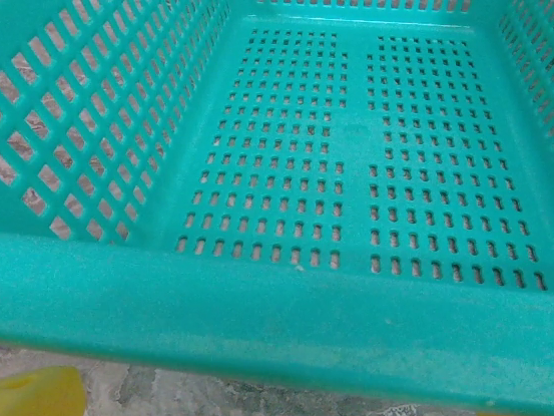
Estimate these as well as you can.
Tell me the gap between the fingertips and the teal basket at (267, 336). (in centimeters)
Looks like 4.0 cm.
